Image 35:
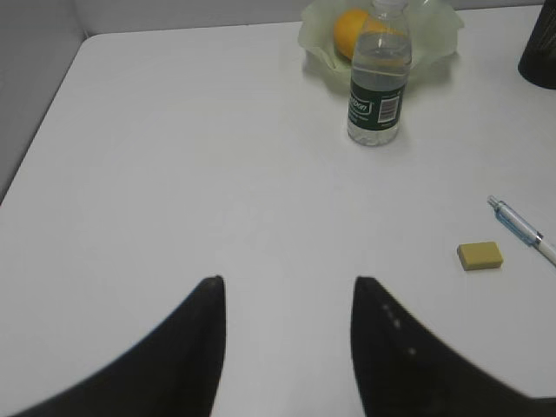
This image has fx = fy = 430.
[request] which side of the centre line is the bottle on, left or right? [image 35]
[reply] right
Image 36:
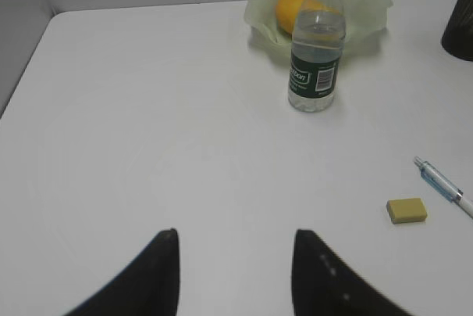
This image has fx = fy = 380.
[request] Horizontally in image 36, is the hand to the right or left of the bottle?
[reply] left
